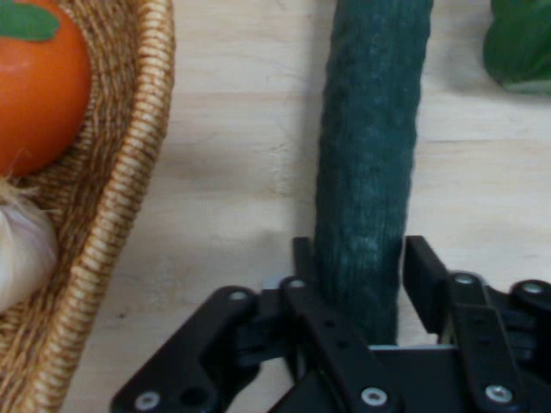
Of the board located at 232,171 and the surface at 484,368, the more remote from the camera is the board located at 232,171.
The surface at 511,220 has a depth from the camera of 0.233 m.
Going straight from the surface at 484,368 to the surface at 511,220 covers 0.149 m.
The vector from the garlic bulb located at 21,249 to the cucumber located at 374,129 has a length of 0.131 m.
The distance from the camera to the garlic bulb located at 21,249 is 0.182 m.
Measured point to point, the basket wall located at 129,171 and the board located at 232,171 are 0.085 m apart.
